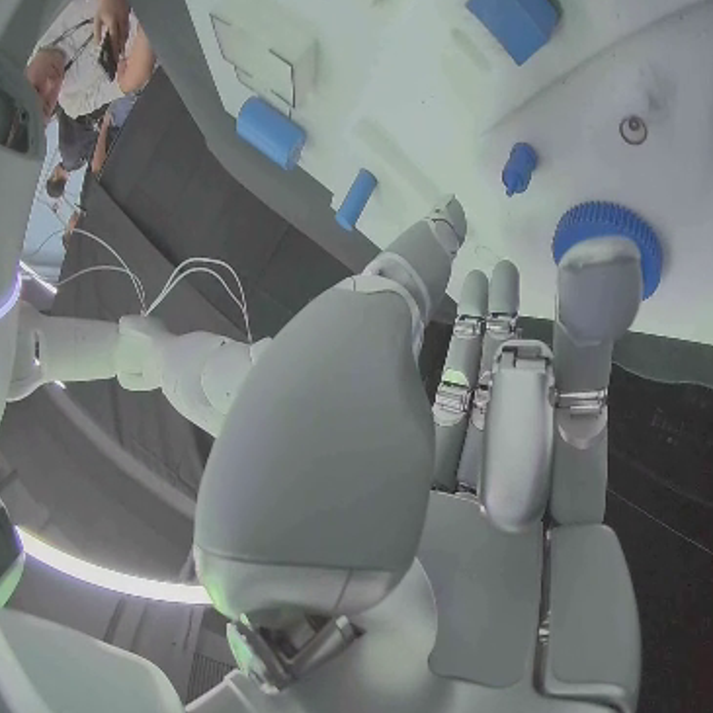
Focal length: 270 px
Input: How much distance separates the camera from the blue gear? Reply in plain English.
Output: It's roughly 2.8 inches from the lens.
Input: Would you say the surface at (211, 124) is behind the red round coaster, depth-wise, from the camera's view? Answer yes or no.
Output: I can't find the red round coaster in this picture.
